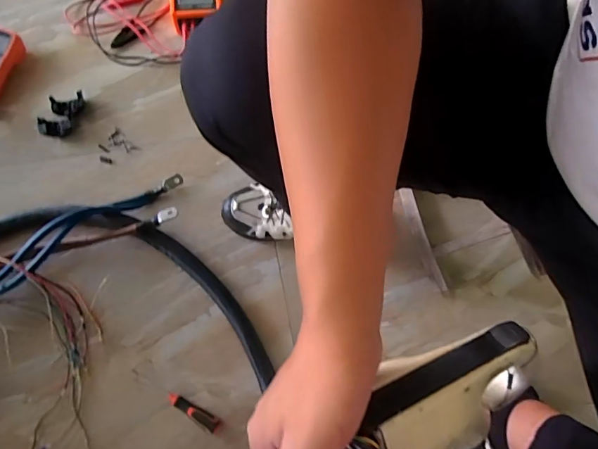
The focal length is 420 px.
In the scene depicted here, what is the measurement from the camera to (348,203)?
9.06 inches

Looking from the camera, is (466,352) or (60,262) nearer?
(466,352)

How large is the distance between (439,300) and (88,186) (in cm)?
66.6

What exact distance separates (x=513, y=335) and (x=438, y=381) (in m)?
0.087

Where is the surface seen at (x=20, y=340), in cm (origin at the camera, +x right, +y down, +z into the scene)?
(-44.7, 18.7, 68.1)

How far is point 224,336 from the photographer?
0.721m

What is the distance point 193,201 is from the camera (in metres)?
0.787

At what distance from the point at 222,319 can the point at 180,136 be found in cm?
36.4

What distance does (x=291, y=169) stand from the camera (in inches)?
8.97

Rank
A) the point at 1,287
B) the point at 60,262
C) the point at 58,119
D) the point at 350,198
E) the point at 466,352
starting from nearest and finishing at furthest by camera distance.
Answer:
the point at 350,198, the point at 466,352, the point at 1,287, the point at 60,262, the point at 58,119

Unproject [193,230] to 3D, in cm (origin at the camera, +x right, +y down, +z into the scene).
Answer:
(-19.1, 1.1, 76.3)

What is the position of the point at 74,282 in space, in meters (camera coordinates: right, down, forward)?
(-0.385, 0.100, 0.726)

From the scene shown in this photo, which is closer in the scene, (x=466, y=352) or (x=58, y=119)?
(x=466, y=352)

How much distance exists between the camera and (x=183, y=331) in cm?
71.6

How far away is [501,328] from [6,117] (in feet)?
3.089

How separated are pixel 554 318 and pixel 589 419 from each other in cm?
17.0

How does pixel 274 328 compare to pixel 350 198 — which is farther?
pixel 274 328

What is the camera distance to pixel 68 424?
667 millimetres

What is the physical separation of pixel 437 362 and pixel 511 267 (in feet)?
1.881

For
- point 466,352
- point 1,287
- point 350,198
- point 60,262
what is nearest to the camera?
point 350,198

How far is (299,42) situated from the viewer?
0.222 m

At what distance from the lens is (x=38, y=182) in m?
0.772

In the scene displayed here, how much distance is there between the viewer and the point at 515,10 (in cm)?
33.6
